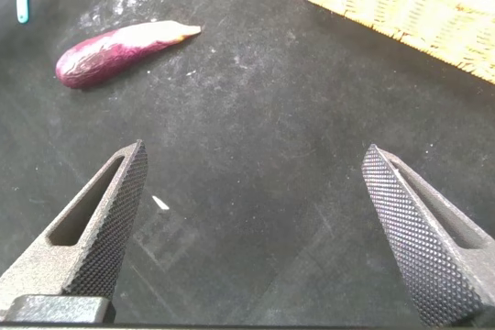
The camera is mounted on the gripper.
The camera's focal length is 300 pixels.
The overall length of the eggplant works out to 5.8 inches.
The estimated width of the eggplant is 1.6 inches.
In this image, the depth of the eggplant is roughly 13.1 inches.
